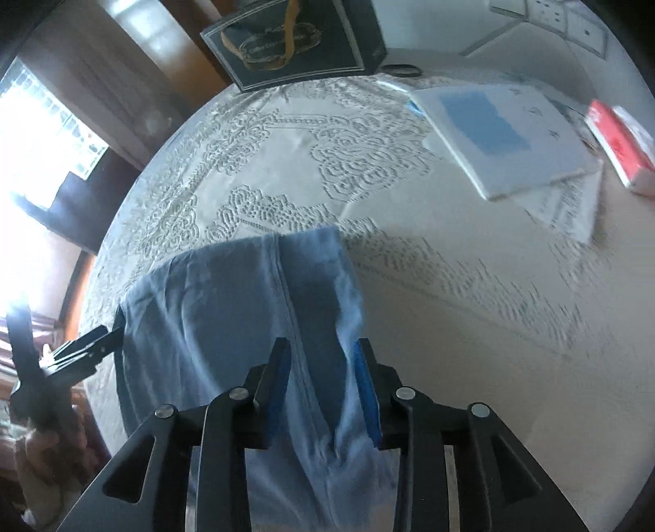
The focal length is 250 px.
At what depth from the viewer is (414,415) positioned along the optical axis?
0.217 feet

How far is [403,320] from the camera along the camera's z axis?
0.170 m

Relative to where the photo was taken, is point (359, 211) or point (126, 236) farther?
point (126, 236)

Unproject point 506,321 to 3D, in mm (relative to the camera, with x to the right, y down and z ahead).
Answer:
(128, 30, 143)

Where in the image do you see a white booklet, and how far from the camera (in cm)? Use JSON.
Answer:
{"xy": [503, 135], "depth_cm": 17.6}

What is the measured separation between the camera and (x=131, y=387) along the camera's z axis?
168 mm

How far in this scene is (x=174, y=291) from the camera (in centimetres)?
17.6

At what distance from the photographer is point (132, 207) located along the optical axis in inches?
16.06

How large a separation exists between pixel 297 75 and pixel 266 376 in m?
0.452

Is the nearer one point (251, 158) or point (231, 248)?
point (231, 248)

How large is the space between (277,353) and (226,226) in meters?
0.202

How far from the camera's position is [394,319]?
17.2cm

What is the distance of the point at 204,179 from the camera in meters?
0.320

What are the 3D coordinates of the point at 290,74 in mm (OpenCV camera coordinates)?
(-58, -350, 326)

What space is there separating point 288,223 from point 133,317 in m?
0.176

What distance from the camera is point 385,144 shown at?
230 millimetres

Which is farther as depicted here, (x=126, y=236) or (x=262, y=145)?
(x=126, y=236)

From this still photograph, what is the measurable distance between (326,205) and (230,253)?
0.318 feet
